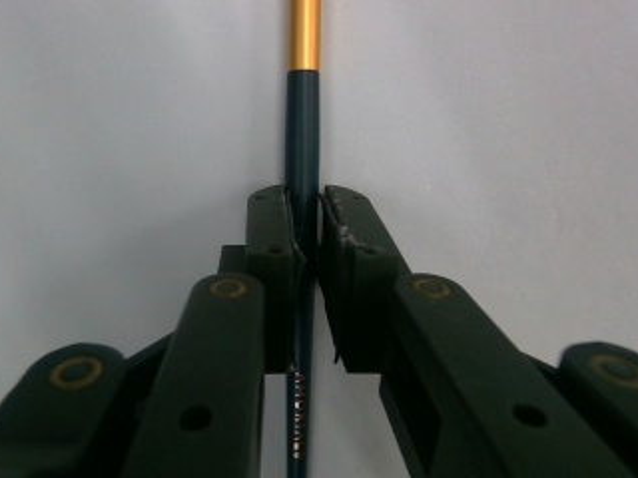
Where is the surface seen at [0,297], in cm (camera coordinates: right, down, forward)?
(-8.9, 1.7, 11.3)

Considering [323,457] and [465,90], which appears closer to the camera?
[465,90]

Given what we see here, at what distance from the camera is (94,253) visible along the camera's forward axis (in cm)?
11.4

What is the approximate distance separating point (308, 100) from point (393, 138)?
2.4 cm

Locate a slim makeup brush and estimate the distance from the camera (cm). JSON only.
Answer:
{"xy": [304, 110], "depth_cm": 10.9}

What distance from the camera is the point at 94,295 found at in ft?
0.379

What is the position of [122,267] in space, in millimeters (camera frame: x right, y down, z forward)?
(-54, 8, 115)

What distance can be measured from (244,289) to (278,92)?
0.197 ft

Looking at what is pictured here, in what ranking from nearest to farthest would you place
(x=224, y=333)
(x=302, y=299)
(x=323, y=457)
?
(x=224, y=333) → (x=302, y=299) → (x=323, y=457)

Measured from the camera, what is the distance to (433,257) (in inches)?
4.60

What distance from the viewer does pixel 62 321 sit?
11.6 centimetres

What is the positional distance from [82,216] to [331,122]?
71 millimetres

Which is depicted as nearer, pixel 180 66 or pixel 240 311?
pixel 240 311

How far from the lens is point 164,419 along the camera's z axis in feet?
0.157

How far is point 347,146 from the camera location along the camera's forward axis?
11.2cm

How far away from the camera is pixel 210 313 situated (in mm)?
67

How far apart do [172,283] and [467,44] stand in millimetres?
97

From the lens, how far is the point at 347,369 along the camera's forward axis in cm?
8.7
